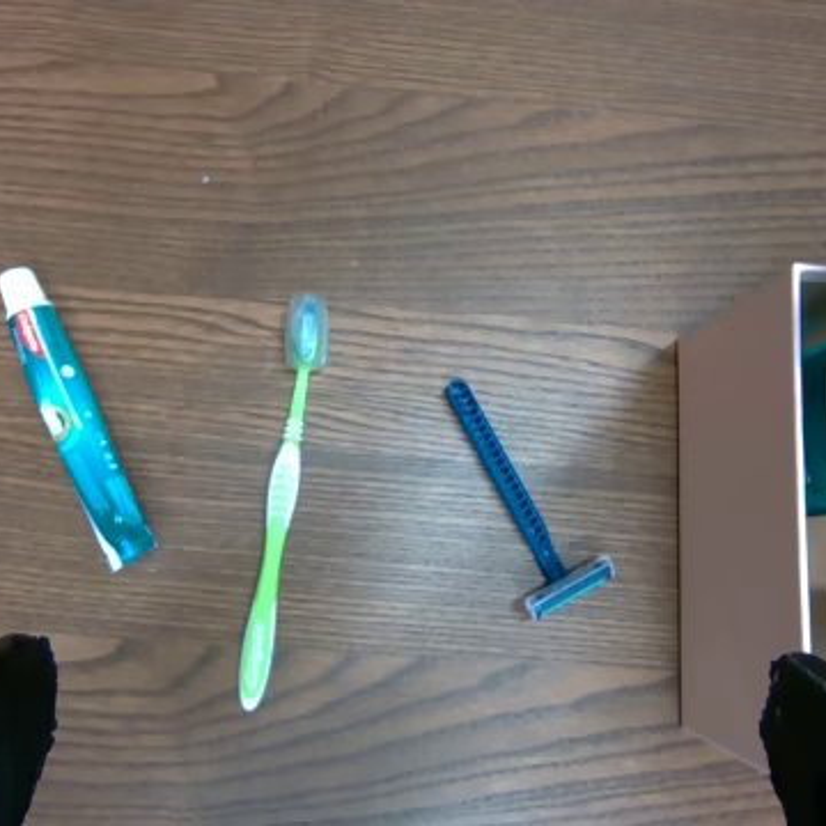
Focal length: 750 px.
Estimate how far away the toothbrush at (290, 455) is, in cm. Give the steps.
Actual span ≈ 18.3 cm
Edge pixels: (255, 707), (313, 295)
Apparent span = √((313 - 255)² + (707 - 295)²) = 416 px
Distance = focal length · actual span / apparent span = 750 · 18.3 / 416 = 33.0 cm
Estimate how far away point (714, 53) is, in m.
0.406
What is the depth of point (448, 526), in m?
0.348
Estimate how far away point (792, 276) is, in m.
0.270
